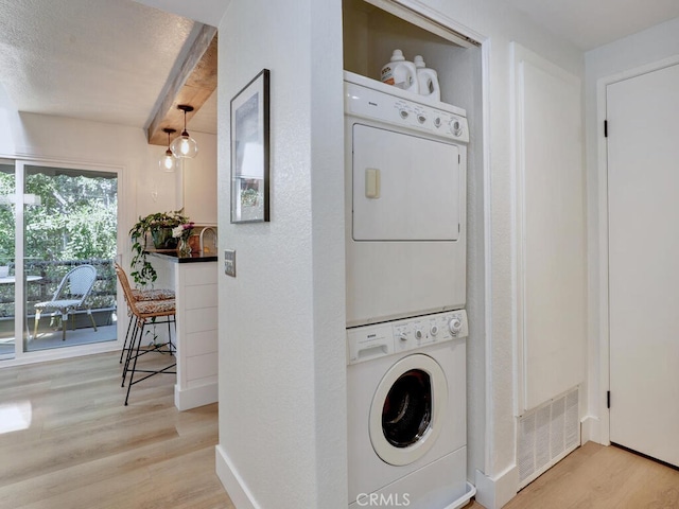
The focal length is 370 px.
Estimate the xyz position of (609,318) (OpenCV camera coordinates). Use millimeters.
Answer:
(1571, 373, 2139)

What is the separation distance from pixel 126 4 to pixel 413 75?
161 centimetres

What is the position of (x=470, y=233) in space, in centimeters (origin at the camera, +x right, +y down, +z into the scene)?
(62, -10, 173)

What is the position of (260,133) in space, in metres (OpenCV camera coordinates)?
(-0.30, -0.46, 1.38)

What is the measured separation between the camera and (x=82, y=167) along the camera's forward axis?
3834 millimetres

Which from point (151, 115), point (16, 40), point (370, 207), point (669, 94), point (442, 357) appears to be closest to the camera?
point (370, 207)

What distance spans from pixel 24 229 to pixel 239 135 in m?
3.37

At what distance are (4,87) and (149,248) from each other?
5.89 ft

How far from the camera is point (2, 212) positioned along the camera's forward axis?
11.7ft

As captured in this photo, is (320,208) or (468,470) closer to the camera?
(320,208)

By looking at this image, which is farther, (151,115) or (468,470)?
(151,115)

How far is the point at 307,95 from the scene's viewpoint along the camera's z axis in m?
1.14

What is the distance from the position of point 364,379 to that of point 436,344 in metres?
0.40

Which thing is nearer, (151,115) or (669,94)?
(669,94)

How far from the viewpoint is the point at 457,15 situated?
154cm

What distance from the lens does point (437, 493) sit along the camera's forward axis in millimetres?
1568

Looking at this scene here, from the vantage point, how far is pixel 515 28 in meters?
1.79

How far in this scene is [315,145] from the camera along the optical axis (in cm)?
113

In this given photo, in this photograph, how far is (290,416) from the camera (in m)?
1.26

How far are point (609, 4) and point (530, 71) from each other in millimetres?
460

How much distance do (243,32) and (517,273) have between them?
1639mm

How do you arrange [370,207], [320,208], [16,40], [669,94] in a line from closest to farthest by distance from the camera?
1. [320,208]
2. [370,207]
3. [669,94]
4. [16,40]

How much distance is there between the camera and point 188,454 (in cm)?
207
